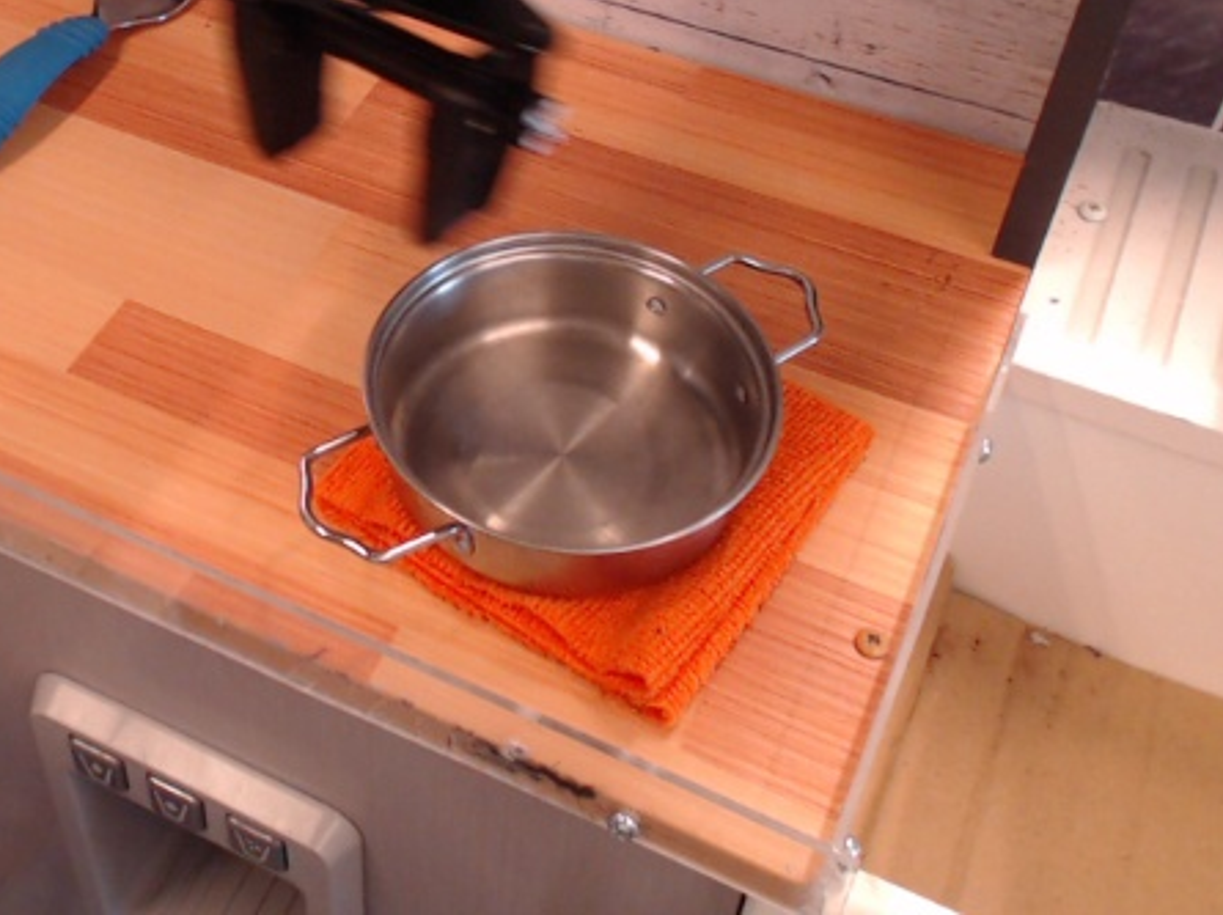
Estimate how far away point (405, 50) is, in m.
0.416
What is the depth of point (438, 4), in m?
0.398
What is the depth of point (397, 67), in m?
0.421
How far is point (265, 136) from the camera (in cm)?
45.6
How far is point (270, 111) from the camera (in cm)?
45.3
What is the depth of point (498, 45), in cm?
40.5
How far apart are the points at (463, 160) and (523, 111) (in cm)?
2.0
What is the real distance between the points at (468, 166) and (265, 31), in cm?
6.8
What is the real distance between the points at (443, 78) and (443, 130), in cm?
1.3
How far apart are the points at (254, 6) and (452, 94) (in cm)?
6.5
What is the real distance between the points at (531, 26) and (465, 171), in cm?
4.1
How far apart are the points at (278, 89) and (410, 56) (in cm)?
5.0
